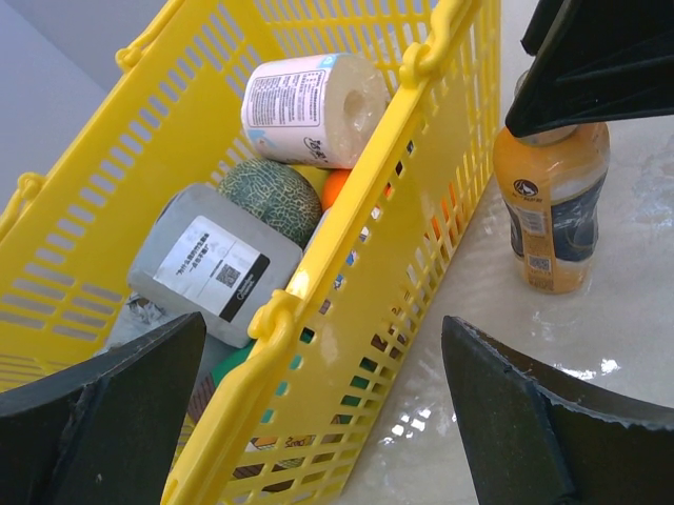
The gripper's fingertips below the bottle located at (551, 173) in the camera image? yes
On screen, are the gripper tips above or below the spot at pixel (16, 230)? below
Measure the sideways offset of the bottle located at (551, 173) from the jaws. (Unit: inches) 4.8 inches right
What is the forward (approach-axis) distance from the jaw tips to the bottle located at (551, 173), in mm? 98 millimetres
